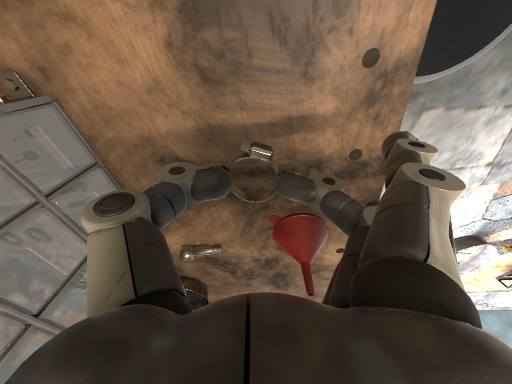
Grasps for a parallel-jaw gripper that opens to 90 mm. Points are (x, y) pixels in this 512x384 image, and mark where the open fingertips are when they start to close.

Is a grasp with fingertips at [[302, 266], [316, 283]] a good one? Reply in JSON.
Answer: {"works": true}

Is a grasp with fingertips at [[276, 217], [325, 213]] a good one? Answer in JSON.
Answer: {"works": false, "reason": "slips"}

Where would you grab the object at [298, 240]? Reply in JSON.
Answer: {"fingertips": [[293, 275], [320, 270]]}

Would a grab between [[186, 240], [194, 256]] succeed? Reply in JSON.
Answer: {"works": true}

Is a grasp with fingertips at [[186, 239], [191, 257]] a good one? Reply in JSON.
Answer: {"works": true}

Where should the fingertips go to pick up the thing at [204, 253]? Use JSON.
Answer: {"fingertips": [[196, 238], [207, 256]]}

